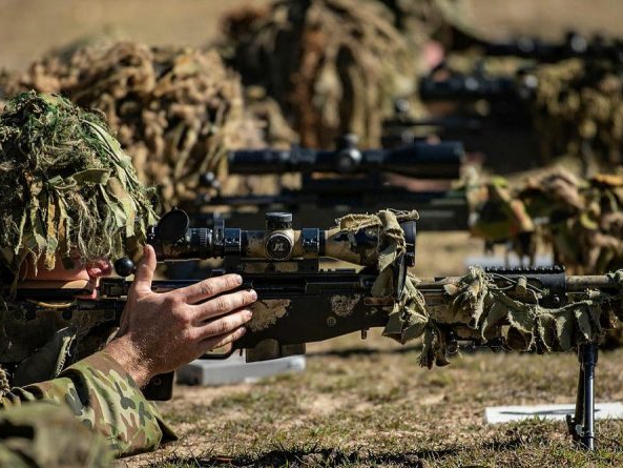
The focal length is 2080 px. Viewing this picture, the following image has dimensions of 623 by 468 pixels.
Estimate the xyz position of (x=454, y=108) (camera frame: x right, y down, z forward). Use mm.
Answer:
(2262, -1979, 32925)

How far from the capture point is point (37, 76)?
15739mm

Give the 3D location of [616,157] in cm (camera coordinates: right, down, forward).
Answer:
(421, -106, 2874)

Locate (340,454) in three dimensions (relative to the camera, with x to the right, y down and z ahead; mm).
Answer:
(131, 979, 9234)

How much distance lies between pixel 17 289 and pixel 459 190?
729cm

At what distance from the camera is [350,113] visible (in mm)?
26529

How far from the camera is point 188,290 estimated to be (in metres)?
7.89

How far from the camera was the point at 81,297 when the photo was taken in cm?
862

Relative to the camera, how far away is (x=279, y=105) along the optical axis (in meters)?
26.0

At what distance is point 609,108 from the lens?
28976mm

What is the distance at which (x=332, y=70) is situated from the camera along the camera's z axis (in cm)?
2630

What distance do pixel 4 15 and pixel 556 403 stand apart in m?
46.4

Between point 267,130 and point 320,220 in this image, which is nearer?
point 320,220

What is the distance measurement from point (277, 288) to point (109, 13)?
48556mm

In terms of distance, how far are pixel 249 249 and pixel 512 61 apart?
96.8ft

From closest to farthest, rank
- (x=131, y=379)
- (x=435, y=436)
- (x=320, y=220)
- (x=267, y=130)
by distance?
(x=131, y=379) < (x=435, y=436) < (x=320, y=220) < (x=267, y=130)

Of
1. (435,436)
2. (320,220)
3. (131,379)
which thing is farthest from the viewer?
(320,220)

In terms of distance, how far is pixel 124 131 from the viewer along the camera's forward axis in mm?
15438

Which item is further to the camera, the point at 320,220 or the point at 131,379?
the point at 320,220

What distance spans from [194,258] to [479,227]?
668 cm

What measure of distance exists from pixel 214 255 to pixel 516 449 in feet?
5.75

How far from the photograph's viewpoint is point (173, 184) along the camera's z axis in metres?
16.1

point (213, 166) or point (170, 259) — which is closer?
point (170, 259)
